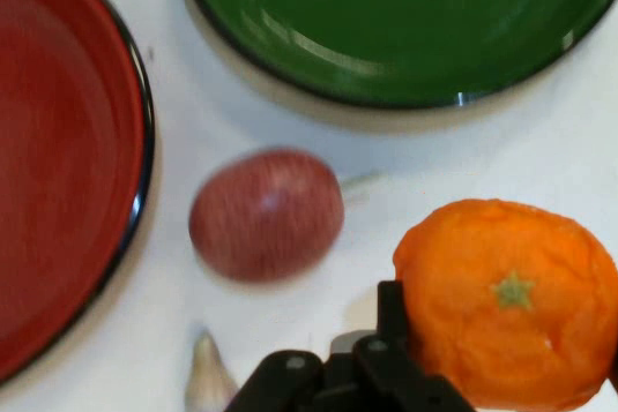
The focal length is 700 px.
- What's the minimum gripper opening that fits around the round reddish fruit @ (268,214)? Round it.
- It measures about 6 centimeters.
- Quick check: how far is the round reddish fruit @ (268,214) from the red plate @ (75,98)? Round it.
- Close to 13 centimeters.
